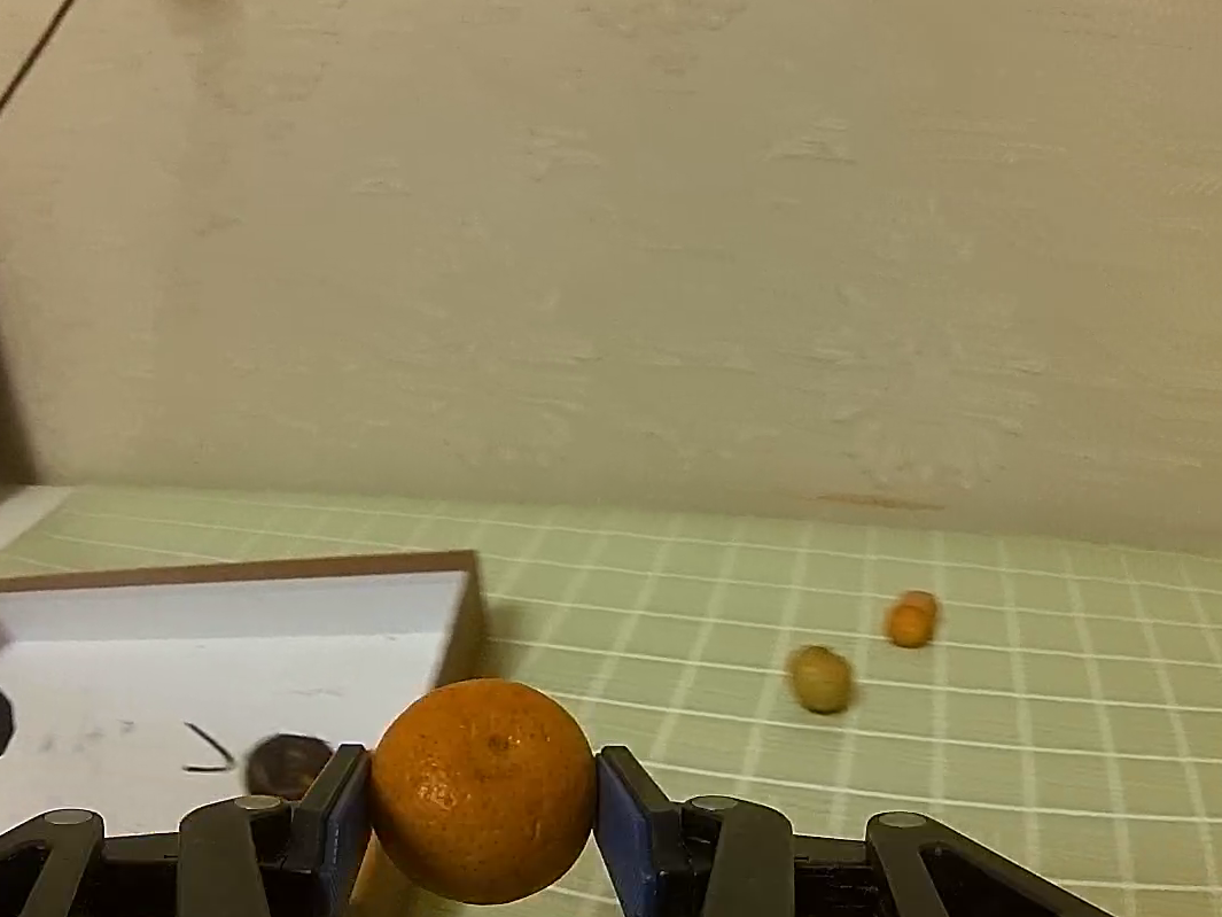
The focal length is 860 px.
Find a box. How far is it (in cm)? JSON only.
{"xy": [211, 622], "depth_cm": 44.9}
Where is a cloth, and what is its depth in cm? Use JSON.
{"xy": [1059, 743], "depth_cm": 28.2}
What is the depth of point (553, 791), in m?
0.12
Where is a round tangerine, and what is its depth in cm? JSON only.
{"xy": [482, 790], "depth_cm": 12.2}
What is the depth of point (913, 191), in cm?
37.7
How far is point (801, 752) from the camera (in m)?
0.31
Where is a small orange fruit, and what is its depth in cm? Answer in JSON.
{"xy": [910, 619], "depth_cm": 35.0}
